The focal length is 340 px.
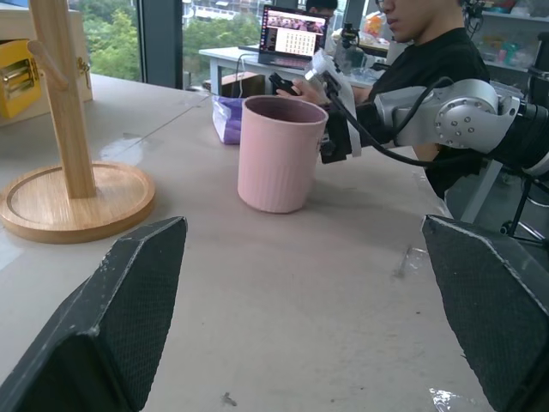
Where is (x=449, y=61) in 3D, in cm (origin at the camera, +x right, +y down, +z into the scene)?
(40.1, -33.4, 76.8)

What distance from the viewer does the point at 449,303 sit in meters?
0.088

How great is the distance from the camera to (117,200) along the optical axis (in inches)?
12.50

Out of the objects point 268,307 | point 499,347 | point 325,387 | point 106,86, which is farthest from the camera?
point 106,86

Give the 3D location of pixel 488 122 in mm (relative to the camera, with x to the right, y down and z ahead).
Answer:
(206, -82, 323)

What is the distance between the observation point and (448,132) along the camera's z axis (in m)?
0.339

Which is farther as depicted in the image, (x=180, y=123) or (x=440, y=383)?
(x=180, y=123)

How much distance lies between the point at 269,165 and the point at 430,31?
729 millimetres

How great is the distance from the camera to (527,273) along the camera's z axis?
63 millimetres

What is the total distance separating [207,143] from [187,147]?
1.23 inches

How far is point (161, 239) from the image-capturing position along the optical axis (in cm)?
8.2

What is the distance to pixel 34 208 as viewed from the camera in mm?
292

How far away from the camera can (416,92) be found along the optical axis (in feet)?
1.170

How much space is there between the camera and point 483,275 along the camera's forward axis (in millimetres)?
72

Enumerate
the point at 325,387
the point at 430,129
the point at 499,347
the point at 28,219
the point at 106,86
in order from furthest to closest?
1. the point at 106,86
2. the point at 430,129
3. the point at 28,219
4. the point at 325,387
5. the point at 499,347

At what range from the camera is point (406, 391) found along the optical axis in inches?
7.91

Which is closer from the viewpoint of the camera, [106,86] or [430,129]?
[430,129]

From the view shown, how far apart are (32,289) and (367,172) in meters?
0.398

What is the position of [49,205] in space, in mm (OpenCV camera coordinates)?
(-201, -1, 298)

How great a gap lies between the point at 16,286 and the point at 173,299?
8.20 inches

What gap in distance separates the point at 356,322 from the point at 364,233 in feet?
0.385

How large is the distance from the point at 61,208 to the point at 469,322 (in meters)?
0.321

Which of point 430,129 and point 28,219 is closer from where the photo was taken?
point 28,219
